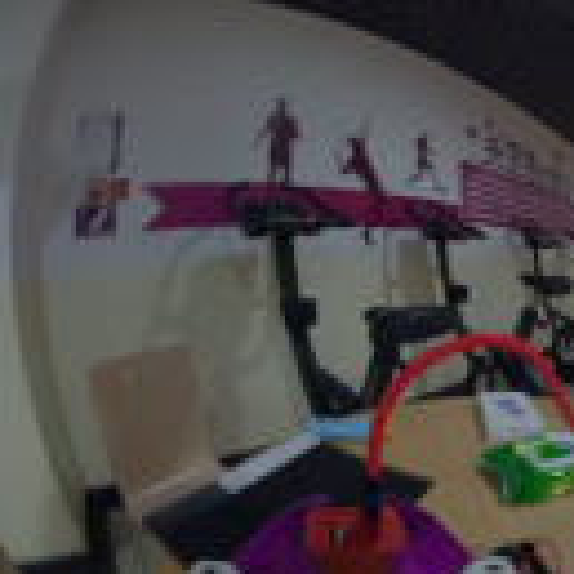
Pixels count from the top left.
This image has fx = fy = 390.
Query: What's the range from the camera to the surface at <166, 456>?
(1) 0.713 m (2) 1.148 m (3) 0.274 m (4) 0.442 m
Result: 2
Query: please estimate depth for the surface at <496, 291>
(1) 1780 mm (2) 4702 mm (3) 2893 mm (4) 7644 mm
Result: 3
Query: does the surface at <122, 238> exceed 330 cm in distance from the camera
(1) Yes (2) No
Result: 2
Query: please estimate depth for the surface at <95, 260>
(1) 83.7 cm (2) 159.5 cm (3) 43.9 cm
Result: 2
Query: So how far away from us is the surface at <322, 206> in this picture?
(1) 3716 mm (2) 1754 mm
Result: 2
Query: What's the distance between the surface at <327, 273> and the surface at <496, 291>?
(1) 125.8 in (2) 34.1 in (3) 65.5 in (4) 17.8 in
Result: 3
